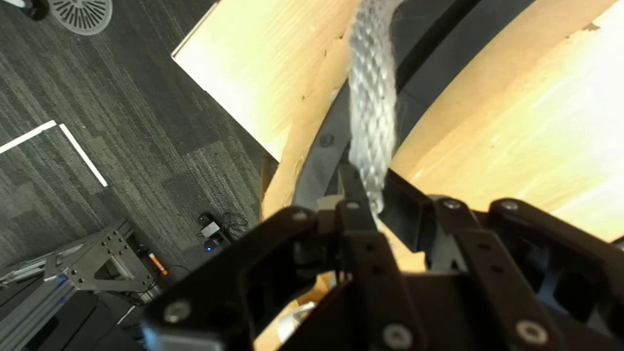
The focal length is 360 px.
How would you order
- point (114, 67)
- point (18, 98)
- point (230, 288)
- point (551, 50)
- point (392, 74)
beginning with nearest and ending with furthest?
point (230, 288), point (392, 74), point (551, 50), point (114, 67), point (18, 98)

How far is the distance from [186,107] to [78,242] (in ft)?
2.583

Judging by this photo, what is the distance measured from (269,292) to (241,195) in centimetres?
134.6

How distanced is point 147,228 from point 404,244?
1.587 meters

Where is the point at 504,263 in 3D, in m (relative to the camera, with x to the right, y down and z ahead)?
(0.046, 0.021, 0.087)

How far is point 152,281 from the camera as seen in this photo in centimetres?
150.6

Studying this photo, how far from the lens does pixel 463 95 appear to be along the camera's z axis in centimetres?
28.8

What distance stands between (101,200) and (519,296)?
1.701 metres

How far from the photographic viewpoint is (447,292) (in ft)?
0.289

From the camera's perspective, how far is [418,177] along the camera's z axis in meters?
0.382

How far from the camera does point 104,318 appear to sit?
1.438 metres

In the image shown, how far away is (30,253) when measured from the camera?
1.668 meters

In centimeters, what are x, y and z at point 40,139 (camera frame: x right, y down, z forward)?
(-109.4, -15.2, 143.8)

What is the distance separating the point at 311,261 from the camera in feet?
0.399

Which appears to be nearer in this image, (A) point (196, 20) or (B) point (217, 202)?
(A) point (196, 20)

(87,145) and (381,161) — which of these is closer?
(381,161)

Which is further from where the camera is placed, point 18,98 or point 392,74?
point 18,98

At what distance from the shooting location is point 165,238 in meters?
1.537

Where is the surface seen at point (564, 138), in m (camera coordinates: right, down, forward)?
(0.246, -0.038, 0.350)

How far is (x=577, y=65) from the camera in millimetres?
322

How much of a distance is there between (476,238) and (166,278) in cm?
170.5

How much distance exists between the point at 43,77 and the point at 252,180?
0.864 metres

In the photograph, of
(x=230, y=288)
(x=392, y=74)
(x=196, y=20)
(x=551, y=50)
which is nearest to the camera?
(x=230, y=288)
